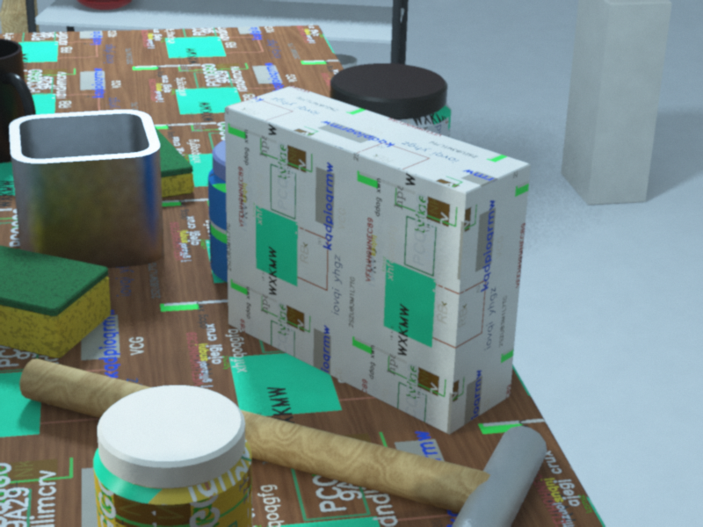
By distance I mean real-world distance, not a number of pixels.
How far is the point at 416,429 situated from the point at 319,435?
7.9cm

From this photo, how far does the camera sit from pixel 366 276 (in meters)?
0.799

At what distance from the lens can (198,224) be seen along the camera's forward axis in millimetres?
1057

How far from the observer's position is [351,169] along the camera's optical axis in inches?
30.68

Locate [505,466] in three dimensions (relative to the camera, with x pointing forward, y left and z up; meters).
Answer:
(0.720, -0.084, -0.111)

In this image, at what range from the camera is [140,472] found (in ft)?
1.935

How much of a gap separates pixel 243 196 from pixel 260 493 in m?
0.209

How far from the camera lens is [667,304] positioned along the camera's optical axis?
2722 millimetres

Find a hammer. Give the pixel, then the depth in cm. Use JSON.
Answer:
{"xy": [337, 453], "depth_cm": 73.5}

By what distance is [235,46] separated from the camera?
149.2cm

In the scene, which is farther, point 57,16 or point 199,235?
point 57,16

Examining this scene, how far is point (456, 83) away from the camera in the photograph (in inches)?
156.67

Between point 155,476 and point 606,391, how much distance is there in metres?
1.907

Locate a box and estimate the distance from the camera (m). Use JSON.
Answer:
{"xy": [375, 251], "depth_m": 0.787}

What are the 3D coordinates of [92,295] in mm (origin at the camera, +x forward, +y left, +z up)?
(885, 173, -21)

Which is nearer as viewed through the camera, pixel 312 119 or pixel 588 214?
pixel 312 119

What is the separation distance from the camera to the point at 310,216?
0.816m

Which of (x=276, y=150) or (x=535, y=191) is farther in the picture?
(x=535, y=191)

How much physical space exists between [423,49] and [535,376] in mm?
2040
